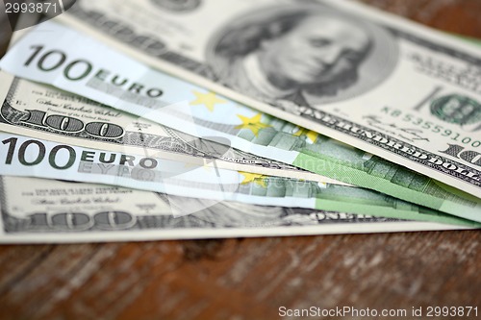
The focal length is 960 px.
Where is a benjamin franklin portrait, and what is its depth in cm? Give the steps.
Pixel: (301, 56)
Edges: (207, 54), (395, 56)
Span in the image = sqrt((395 - 207)**2 + (56 - 54)**2) = 188 px
True span ~ 4.4 cm
Depth = focal length * true span / span in the image = 960 * 4.4 / 188 = 22.5 cm
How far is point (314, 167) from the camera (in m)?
0.196
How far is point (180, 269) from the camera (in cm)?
18.2
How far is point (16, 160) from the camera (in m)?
0.191
